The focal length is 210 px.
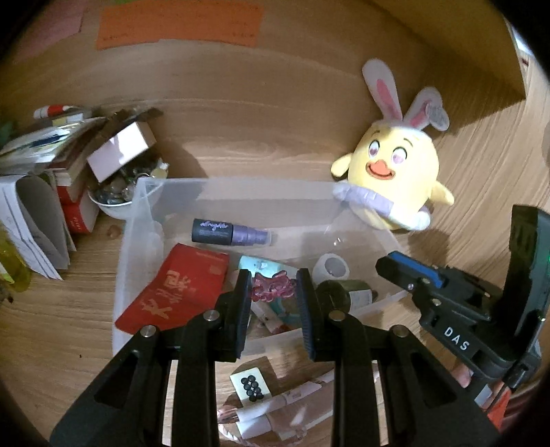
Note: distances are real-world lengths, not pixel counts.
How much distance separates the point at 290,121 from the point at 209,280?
25.2 centimetres

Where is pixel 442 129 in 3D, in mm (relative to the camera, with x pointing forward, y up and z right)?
(243, 155, 279)

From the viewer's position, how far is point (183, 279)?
15.0 centimetres

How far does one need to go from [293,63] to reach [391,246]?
0.264 m

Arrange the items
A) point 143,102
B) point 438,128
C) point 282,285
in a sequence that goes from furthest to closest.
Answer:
1. point 438,128
2. point 143,102
3. point 282,285

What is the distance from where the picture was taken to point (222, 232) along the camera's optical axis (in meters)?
0.220

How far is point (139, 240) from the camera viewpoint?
149mm

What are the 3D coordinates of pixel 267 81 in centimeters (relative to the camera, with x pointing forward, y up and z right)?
(23.8, 18.8, -0.9)

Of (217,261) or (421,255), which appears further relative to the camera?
(421,255)

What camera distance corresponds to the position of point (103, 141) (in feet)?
0.485

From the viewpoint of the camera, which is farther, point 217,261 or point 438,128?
point 438,128

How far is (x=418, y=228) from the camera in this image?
0.252 m

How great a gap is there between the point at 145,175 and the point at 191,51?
161 mm

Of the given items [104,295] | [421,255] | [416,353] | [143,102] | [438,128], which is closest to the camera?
[416,353]

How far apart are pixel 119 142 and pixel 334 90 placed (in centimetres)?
30.1

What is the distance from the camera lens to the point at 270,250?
0.253 meters

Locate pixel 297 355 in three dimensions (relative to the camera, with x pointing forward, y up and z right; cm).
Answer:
(16.9, -12.4, 2.1)

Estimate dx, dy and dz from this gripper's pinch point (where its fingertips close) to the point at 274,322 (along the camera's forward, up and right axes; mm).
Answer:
(44, -55, 0)

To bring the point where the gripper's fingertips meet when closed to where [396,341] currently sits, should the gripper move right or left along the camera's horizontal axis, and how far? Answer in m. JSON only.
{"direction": "right", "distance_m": 0.044}

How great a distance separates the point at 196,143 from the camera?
270 millimetres

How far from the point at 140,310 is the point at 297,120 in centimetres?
30.7

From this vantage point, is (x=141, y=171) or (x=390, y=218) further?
(x=390, y=218)

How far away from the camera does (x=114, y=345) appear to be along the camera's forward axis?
0.074m

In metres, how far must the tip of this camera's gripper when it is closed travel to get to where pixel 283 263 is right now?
0.116

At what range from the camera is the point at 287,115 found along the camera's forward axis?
28.3 centimetres

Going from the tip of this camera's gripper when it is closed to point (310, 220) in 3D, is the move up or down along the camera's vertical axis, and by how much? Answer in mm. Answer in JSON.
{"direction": "up", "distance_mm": 37}

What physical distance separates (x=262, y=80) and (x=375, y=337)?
0.960 ft
